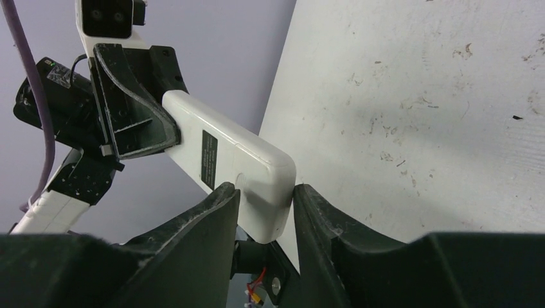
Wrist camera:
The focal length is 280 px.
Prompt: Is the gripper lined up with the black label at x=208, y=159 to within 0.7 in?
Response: No.

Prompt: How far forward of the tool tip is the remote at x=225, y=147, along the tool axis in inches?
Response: 0.9

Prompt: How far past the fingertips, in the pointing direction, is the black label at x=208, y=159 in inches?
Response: 1.1

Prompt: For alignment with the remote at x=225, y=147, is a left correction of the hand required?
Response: Yes.

